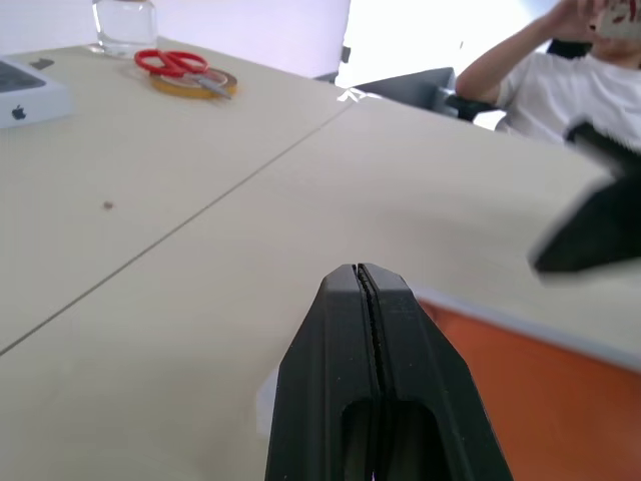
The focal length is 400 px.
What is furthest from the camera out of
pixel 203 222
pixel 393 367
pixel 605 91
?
pixel 605 91

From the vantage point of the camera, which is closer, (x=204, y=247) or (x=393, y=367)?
(x=393, y=367)

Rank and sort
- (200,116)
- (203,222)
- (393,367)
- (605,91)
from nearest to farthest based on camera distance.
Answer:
(393,367), (203,222), (200,116), (605,91)

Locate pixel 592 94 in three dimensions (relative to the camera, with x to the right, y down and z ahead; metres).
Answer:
(0.621, -0.337, 0.894)

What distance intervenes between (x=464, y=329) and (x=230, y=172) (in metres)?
0.217

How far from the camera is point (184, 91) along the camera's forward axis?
453 mm

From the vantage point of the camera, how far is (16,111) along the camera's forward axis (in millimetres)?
331

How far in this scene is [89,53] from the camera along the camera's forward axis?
0.536m

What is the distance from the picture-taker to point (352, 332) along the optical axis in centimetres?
6.8

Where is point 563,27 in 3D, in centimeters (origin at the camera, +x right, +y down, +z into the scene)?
(48.6, -43.0, 78.3)

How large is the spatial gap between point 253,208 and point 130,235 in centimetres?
8.5

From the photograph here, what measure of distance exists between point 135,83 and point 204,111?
0.112 meters

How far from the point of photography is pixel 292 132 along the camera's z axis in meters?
0.419

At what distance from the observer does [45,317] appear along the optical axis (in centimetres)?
18.7

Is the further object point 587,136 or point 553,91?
point 553,91

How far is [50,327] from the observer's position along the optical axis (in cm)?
18.4

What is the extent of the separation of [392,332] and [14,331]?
0.191m

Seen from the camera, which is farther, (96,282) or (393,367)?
(96,282)

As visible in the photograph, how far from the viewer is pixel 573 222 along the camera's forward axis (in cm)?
16.6

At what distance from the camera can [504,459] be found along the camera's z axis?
0.173ft

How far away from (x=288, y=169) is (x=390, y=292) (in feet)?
0.929

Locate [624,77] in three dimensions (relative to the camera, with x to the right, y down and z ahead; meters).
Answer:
(0.681, -0.369, 0.877)

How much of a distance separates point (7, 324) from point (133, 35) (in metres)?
0.473
